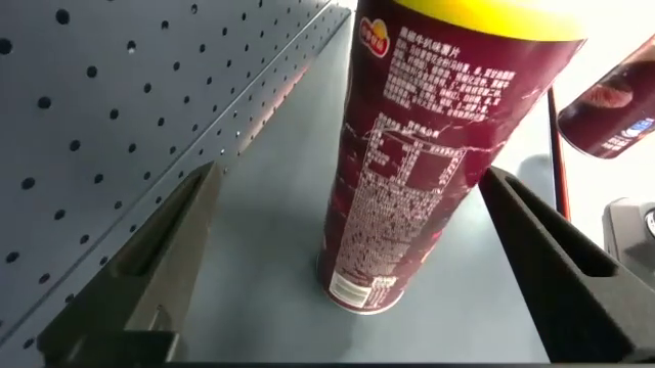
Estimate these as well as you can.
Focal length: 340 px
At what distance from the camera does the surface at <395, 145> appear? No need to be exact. 12 cm
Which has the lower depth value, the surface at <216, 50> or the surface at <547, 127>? The surface at <216, 50>
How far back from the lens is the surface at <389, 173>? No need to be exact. 13 cm
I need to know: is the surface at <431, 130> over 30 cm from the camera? No
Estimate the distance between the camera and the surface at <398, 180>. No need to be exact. 13 cm
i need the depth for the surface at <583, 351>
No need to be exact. 8 cm
